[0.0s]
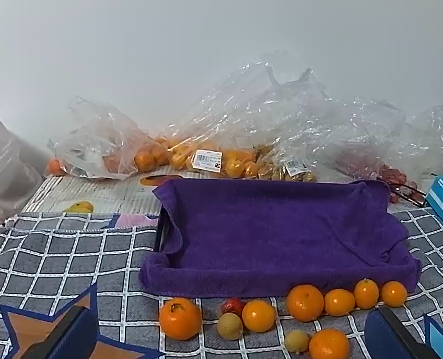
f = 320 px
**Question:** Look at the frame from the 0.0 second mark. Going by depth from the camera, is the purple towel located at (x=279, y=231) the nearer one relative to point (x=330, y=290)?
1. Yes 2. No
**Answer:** 2.

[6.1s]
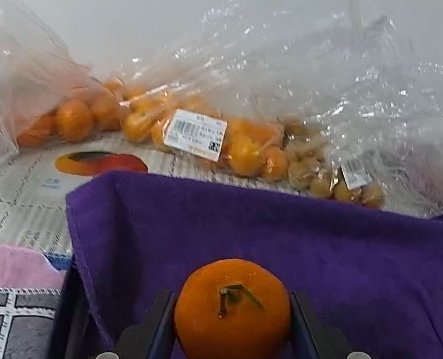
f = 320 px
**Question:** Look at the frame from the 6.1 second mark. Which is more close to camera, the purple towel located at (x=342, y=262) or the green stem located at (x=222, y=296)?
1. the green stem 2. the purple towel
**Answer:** 1.

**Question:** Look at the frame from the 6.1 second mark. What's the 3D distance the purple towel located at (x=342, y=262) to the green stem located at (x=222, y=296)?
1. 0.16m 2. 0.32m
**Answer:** 1.

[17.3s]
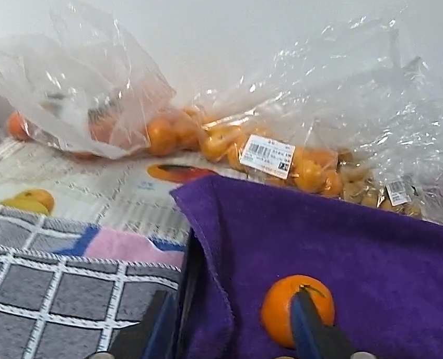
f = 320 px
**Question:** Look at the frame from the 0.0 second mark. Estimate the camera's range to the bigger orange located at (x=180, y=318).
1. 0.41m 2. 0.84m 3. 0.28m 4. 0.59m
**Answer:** 3.

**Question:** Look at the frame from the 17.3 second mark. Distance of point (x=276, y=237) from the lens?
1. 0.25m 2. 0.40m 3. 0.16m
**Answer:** 1.

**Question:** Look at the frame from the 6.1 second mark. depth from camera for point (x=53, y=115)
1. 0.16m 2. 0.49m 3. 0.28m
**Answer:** 3.

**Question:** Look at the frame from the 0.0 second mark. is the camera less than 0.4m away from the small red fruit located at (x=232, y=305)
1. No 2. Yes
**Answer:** 2.

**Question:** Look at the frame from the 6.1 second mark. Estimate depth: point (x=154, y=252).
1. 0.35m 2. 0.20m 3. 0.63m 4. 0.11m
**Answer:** 2.

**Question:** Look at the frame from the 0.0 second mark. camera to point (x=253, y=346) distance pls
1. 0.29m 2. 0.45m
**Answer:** 1.

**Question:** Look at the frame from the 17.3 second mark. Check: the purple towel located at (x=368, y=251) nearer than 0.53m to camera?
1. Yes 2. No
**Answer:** 1.

